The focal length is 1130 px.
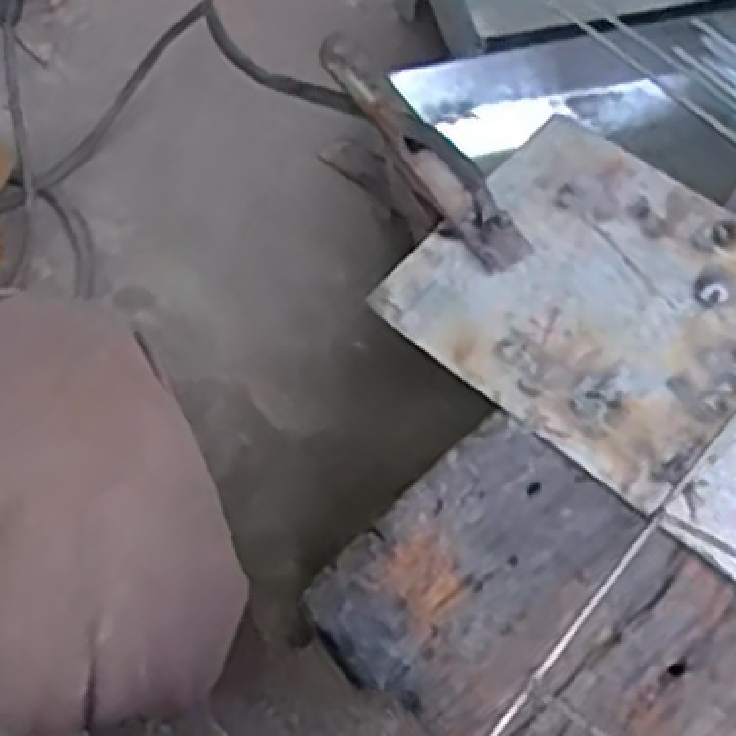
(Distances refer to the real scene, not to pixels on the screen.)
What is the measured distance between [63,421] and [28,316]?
47mm

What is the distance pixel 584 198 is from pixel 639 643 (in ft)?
0.717

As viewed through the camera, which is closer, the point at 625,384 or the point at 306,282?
the point at 625,384

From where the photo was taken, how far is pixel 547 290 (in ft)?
1.842

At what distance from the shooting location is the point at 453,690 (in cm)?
47.6

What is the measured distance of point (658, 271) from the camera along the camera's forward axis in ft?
1.865

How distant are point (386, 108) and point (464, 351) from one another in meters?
0.141

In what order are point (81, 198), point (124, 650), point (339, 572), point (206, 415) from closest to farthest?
point (124, 650) < point (339, 572) < point (206, 415) < point (81, 198)

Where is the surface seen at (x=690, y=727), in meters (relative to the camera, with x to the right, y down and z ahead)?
(0.124, 0.140, 0.478)

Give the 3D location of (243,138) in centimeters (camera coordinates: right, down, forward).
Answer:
(-12.1, -22.4, 108.2)

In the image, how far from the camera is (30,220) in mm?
1015

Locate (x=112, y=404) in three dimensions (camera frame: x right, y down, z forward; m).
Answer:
(-0.100, 0.014, 0.437)

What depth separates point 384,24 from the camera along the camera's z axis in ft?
3.891

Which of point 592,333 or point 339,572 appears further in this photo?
point 592,333

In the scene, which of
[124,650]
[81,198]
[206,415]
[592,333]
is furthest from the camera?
[81,198]

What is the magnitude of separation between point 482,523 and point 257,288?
0.615 meters

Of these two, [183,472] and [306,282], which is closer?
[183,472]

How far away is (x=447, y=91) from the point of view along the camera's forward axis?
3.172ft

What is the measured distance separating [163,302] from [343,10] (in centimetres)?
39.5

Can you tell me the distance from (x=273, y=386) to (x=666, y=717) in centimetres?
56.2

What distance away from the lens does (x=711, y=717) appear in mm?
480

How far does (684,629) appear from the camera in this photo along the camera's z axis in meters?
0.496

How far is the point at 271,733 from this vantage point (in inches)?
14.79
